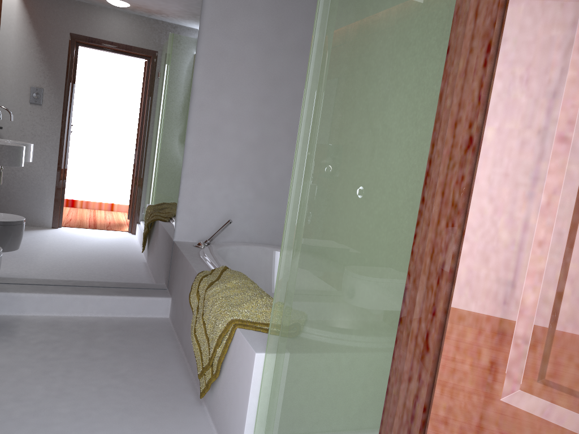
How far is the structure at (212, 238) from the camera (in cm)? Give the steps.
Opposite edges: (196, 247), (232, 220)
Real size ≈ 28.2 cm
Apparent size = sqrt((232 - 196)^2 + (247 - 220)^2) = 45 px
Focal length ≈ 500 px
Distance from the camera = focal length * real size / apparent size = 500 * 28.2 / 45 = 313.3 cm
